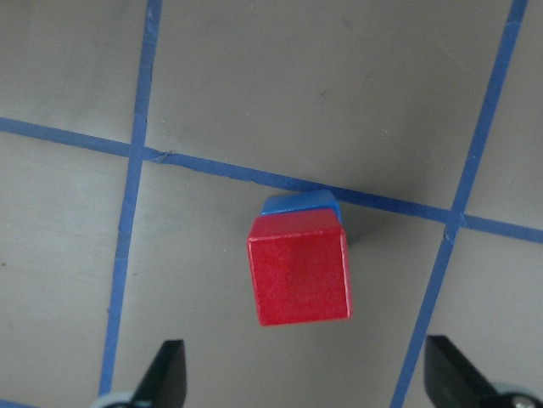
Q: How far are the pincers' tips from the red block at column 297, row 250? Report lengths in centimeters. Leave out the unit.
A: 5.1
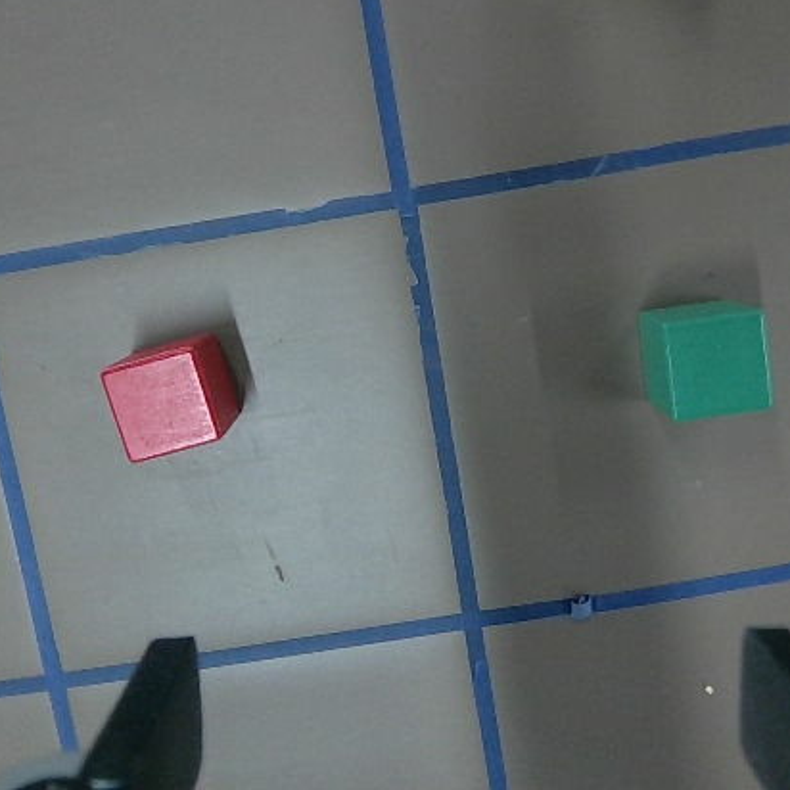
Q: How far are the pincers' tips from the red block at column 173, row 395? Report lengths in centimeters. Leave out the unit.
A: 30.1
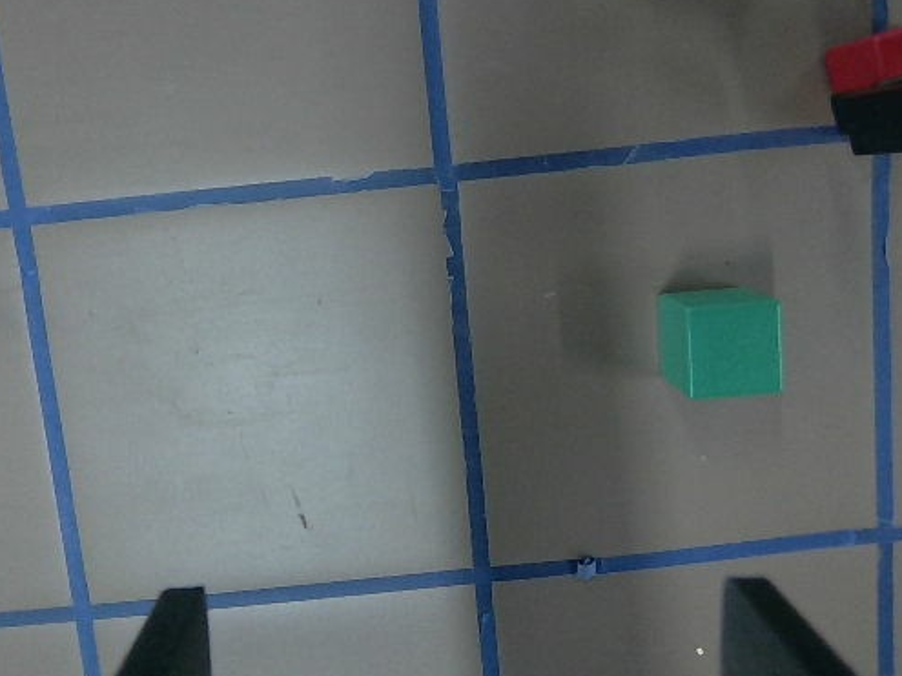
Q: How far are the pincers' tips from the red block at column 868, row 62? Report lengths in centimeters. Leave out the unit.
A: 38.8
